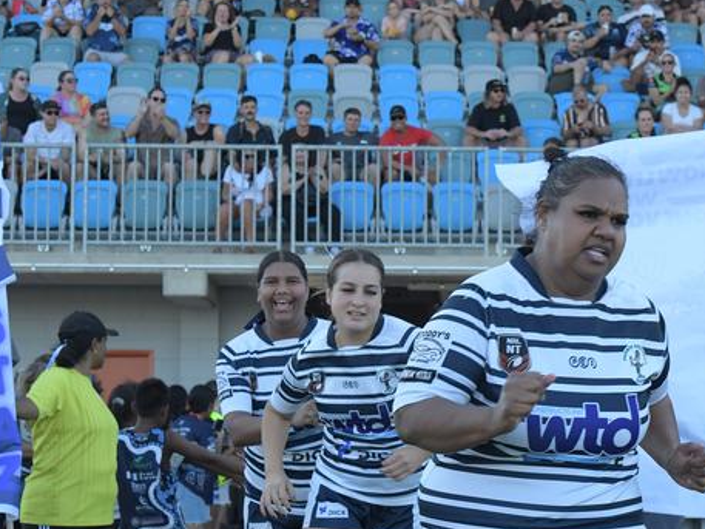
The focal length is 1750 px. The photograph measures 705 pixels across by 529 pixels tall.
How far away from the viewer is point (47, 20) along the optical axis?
2347 centimetres

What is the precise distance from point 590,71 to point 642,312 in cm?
1724

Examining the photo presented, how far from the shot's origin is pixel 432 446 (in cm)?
477

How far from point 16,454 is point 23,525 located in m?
0.74

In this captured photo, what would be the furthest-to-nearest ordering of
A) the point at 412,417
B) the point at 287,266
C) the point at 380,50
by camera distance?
the point at 380,50 → the point at 287,266 → the point at 412,417

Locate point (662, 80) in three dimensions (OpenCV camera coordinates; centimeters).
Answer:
(375, -222, 2119)

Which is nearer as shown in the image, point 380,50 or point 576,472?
point 576,472

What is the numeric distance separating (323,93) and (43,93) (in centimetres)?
341

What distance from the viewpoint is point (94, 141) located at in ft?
64.4

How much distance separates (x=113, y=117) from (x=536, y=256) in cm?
1628

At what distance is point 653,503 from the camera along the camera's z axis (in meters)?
7.61

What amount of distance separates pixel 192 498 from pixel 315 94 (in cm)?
867

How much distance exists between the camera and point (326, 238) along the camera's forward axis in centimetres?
1858

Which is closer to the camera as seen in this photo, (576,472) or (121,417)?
(576,472)

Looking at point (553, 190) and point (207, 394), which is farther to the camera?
point (207, 394)

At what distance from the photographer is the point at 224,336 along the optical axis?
20450 mm

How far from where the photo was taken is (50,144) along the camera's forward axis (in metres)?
18.7

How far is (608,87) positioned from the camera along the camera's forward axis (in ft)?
71.1

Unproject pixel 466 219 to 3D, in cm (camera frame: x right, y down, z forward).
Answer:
(122, -48, 1868)

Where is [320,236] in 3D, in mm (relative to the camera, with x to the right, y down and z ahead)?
(-344, -294, 18578)

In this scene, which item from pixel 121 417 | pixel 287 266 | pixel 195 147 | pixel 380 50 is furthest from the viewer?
pixel 380 50

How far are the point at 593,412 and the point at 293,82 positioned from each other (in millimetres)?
17429

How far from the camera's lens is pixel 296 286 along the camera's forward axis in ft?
27.5
